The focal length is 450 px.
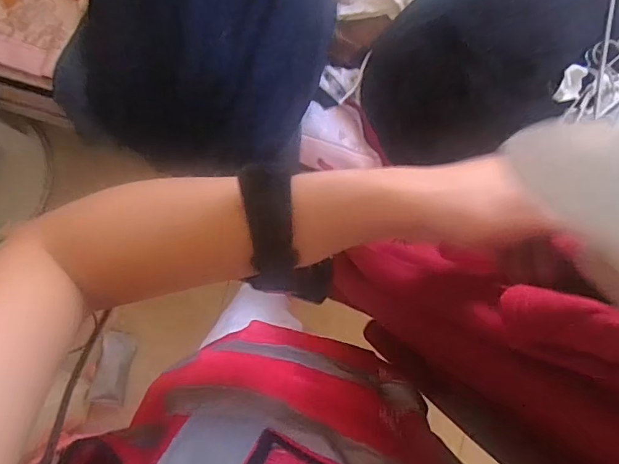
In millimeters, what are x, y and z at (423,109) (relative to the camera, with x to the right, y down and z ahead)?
(219, -239, 875)

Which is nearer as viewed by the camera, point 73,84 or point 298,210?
point 298,210

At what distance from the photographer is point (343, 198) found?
24.7cm

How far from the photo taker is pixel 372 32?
0.87 meters

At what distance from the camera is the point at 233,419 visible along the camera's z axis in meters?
0.28

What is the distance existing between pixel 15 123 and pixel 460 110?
1122 millimetres

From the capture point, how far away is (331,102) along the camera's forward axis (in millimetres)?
898

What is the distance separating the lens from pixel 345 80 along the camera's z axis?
2.955 ft

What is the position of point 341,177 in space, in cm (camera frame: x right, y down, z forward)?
(1.7, -3.1, 24.6)

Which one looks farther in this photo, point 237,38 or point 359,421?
point 237,38

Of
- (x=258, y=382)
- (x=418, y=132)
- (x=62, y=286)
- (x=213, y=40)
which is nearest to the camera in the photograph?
(x=62, y=286)

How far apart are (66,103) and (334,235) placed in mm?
851

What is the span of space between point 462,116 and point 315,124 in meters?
0.28

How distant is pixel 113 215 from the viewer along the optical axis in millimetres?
239

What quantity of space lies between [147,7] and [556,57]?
757 mm

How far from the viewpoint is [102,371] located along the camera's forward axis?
120.6 cm

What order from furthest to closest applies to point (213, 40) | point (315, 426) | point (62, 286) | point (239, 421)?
point (213, 40) > point (315, 426) > point (239, 421) > point (62, 286)

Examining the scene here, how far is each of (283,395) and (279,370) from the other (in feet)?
0.12

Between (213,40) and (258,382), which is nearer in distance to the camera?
(258,382)

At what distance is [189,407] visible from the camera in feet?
0.96

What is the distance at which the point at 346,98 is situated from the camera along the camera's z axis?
90.3 cm

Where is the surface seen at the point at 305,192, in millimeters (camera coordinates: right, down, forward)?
(-3, -22, 244)

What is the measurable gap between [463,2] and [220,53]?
460mm
